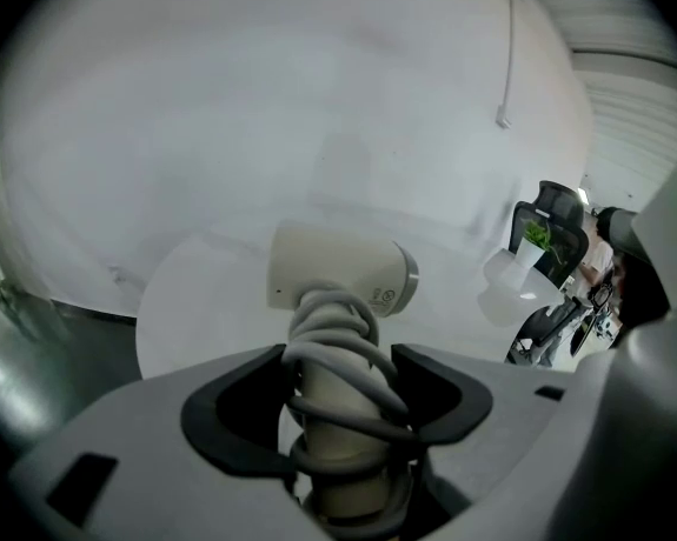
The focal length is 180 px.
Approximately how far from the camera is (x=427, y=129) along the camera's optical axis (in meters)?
0.465

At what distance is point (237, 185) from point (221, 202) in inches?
3.00

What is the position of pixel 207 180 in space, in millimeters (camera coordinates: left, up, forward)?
(396, 267, 428)

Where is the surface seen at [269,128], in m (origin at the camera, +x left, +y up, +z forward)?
(0.197, 0.395, 0.395)

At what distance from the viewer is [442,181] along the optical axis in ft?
1.901

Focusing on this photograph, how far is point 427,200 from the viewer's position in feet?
2.008

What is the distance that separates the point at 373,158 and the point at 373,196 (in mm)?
128

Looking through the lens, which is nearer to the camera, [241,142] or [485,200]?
[241,142]

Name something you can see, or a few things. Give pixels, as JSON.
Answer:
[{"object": "hair dryer", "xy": [339, 271]}]

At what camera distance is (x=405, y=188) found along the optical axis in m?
0.570

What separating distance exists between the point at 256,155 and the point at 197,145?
188 mm

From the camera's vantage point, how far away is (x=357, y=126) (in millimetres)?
435

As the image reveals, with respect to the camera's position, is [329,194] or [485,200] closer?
[329,194]

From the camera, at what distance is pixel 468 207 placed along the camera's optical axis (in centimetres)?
66.8

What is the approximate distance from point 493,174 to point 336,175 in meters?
0.751

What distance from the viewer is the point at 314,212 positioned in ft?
1.824

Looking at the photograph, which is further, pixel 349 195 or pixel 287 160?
pixel 349 195

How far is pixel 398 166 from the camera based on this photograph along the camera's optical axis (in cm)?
52.4
